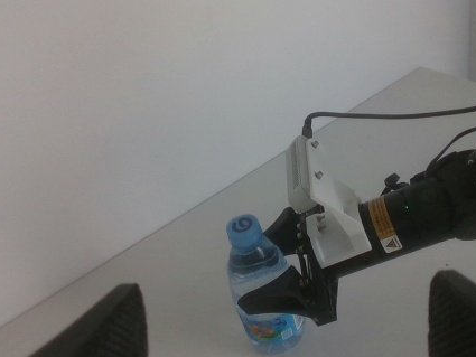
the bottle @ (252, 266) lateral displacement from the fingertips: 2.5 centimetres left
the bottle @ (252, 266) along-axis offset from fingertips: 30.1 centimetres
